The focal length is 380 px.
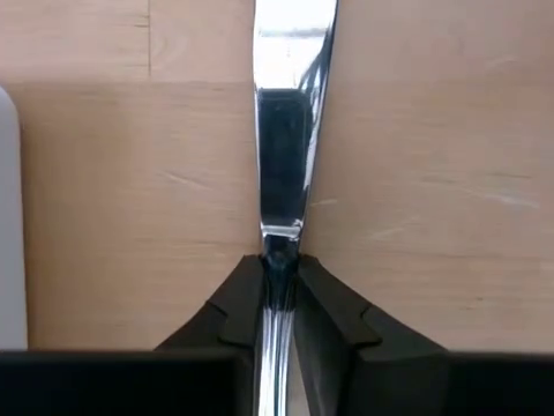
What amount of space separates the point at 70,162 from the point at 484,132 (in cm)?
12.2

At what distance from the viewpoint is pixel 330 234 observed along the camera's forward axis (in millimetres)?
114

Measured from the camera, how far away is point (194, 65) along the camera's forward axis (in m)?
0.109

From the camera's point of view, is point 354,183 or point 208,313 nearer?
point 208,313

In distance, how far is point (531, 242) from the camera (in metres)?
0.111

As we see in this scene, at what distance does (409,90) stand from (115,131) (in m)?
0.086

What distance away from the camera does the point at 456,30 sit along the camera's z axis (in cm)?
10.4

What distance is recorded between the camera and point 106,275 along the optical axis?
120mm

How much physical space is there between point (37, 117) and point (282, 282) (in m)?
0.092

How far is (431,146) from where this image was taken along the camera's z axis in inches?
4.27

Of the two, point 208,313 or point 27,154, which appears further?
point 27,154

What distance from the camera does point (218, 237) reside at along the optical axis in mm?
116

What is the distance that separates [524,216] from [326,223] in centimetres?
5.4

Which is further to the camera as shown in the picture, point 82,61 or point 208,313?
point 82,61

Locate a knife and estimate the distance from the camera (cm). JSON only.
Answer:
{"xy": [285, 127], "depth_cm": 10.0}

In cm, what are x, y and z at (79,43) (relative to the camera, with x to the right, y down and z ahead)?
(-6.0, -5.0, 11.0)

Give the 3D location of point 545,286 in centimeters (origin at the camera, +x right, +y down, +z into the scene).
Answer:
(7.5, 2.2, 11.2)

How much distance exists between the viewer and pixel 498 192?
0.109 meters
